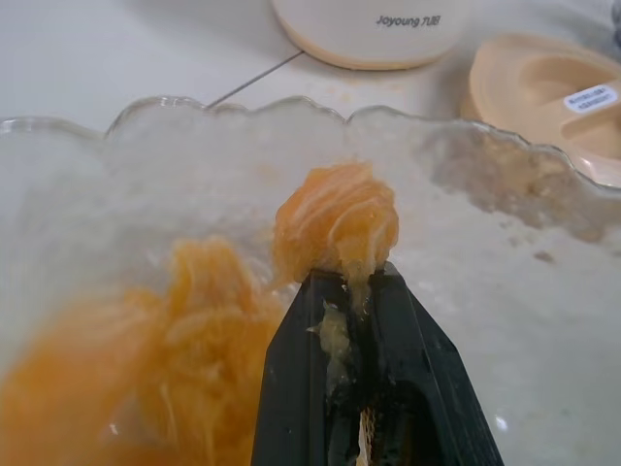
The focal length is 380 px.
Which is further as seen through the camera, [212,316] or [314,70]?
[314,70]

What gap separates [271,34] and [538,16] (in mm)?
213

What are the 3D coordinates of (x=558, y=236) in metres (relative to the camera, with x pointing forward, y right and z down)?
(0.182, 0.121, 0.001)

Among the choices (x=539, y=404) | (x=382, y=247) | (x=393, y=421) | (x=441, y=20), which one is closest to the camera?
(x=393, y=421)

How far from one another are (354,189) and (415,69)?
0.186 meters

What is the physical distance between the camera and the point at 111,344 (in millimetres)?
117

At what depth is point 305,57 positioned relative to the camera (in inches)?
9.34

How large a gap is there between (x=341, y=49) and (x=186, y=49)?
94 mm

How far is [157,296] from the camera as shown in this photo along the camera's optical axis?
0.126 meters

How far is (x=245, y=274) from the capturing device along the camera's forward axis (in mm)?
133

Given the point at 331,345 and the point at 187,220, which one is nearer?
the point at 331,345

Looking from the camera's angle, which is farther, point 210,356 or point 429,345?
point 210,356

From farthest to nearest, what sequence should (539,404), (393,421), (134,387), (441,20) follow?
1. (441,20)
2. (539,404)
3. (134,387)
4. (393,421)

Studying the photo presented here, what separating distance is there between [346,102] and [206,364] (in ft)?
0.546

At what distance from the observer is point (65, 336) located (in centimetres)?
12.1

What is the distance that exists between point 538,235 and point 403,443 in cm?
15.5

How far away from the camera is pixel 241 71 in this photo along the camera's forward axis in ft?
0.740

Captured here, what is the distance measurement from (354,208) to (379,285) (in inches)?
0.73

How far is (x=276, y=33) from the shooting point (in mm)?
247

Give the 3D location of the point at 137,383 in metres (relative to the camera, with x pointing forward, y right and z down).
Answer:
(0.110, -0.049, 0.043)

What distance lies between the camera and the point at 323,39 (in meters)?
0.215

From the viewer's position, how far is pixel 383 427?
63mm

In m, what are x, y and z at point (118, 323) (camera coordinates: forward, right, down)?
(0.121, -0.060, 0.028)
